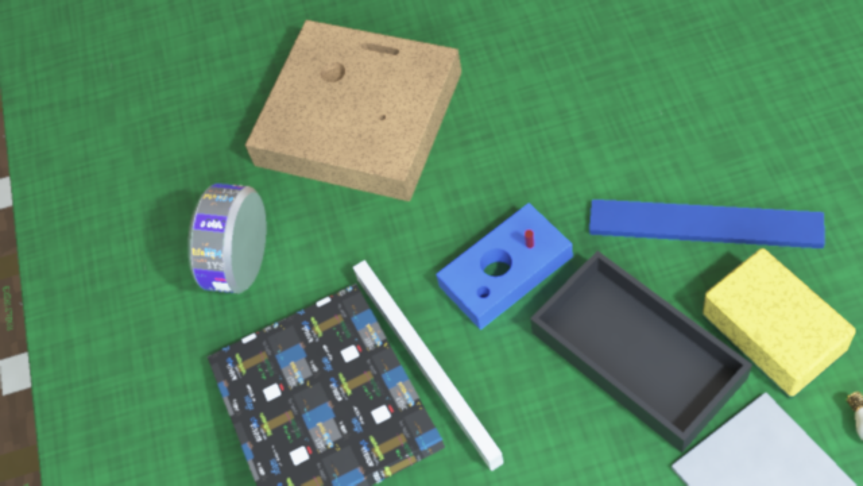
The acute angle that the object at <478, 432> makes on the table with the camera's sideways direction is 58 deg.
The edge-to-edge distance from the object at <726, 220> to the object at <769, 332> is 1.0 inches.
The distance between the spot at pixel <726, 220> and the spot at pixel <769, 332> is 4.7 inches.
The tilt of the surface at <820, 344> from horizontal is 1 deg.
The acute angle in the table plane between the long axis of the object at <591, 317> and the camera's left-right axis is 44 deg.
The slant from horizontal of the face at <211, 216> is 7 deg.
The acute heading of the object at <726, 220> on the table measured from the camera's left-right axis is 8 deg.
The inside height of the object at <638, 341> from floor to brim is 0.8 inches.
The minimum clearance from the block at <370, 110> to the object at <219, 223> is 2.0 inches.
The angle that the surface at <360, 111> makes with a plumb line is 90 deg.
